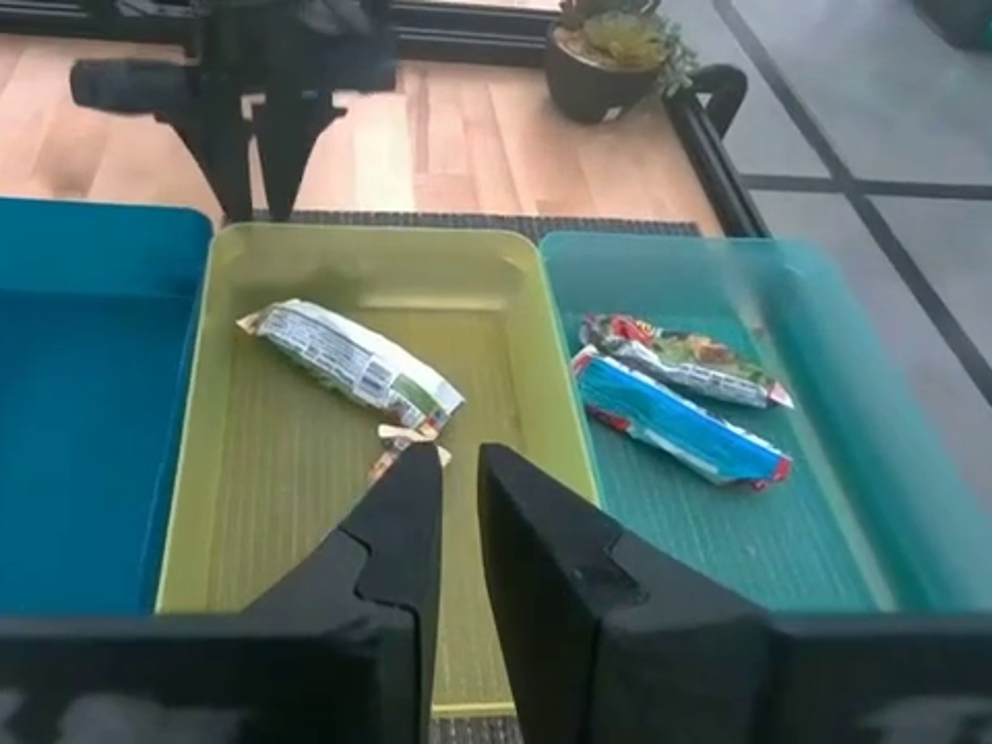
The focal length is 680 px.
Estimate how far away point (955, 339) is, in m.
1.632
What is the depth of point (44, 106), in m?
0.540
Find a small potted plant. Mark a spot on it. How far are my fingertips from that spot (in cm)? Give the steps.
Where the fingertips would meet: pixel (464, 486), depth ≈ 10.9 cm
Small potted plant: pixel (618, 58), depth ≈ 53.7 cm
Forward = object depth - fingertip depth = 53.7 - 10.9 = 42.8 cm
Right of the fingertips ≈ 16.6 cm
Down from the fingertips ≈ -27.0 cm
Straight-line distance = √(forward² + right² + down²) = √(42.8² + 16.6² + (-27.0)²) = 53.3 cm
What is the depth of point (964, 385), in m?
1.542
